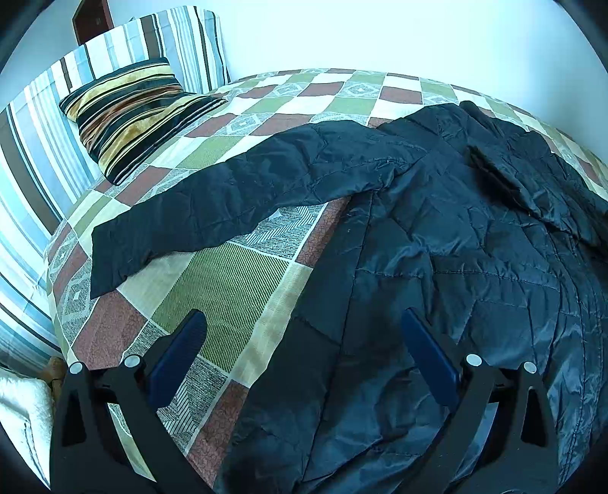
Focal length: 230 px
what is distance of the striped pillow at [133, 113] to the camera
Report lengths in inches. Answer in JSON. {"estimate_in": 15.9}
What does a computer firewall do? Filters network traffic
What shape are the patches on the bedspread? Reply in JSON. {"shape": "rectangular"}
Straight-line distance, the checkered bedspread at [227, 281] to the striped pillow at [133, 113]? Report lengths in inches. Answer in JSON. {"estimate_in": 22.0}
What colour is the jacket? Dark navy blue
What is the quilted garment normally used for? It is worn to keep a person warm.
